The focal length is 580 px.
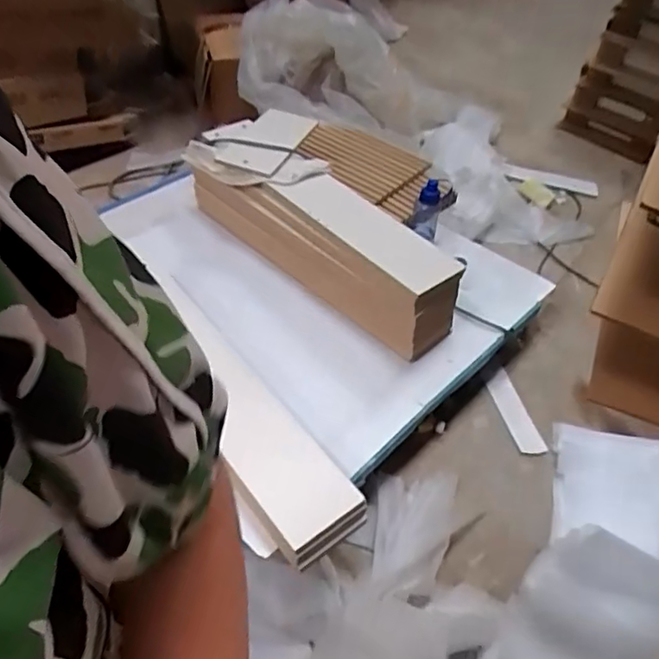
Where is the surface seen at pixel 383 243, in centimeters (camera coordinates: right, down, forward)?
(13.6, -21.6, 145.4)

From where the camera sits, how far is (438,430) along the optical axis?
1558mm

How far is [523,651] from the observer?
1146 millimetres

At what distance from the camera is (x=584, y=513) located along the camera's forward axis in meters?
1.501

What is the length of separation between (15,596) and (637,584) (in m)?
1.364

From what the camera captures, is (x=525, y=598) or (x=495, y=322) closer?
(x=525, y=598)

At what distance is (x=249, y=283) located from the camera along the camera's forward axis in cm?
190.6

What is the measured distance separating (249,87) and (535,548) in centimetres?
194.1

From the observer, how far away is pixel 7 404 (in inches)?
6.80

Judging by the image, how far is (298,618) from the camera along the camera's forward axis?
3.815 ft

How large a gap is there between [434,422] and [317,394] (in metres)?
0.346

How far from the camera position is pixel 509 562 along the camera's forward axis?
52.55 inches

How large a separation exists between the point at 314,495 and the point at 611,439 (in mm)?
931

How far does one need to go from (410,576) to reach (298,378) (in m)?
0.738

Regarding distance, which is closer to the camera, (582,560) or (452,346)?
(582,560)

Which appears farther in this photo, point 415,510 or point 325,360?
point 325,360

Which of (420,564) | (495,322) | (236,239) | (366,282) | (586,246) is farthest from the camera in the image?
(586,246)

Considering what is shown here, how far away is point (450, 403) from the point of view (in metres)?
1.683

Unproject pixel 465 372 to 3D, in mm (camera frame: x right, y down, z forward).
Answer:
(346, 110, 1492)

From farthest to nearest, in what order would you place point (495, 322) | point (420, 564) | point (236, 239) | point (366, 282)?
point (236, 239)
point (495, 322)
point (366, 282)
point (420, 564)

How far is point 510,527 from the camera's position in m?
1.406

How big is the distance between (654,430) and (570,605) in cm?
58.4

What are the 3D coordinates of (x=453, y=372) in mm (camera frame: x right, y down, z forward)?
(316, 109, 1483)
